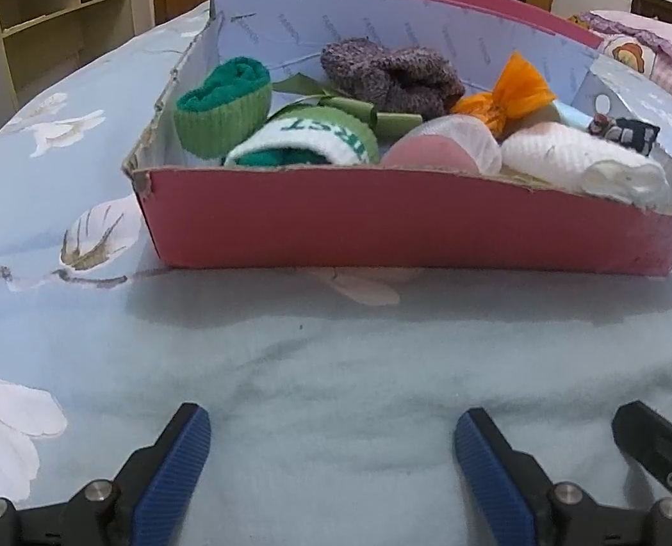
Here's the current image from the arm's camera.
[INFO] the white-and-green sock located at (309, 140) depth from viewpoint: 135 millimetres
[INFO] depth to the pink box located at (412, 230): 136 millimetres
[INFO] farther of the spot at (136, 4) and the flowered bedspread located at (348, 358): the spot at (136, 4)
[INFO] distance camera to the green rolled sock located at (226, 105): 135 millimetres
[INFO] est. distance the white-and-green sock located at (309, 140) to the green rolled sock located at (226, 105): 36 millimetres
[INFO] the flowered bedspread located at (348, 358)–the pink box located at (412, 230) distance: 50 millimetres
